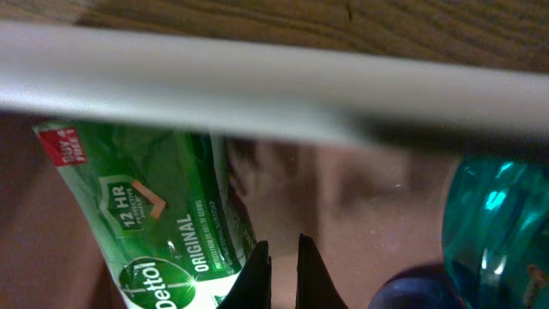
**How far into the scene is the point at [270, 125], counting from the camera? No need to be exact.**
11 centimetres

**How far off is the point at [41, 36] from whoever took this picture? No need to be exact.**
10 centimetres

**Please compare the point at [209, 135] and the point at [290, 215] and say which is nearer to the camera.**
the point at [209, 135]

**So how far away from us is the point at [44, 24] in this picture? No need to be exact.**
10 centimetres

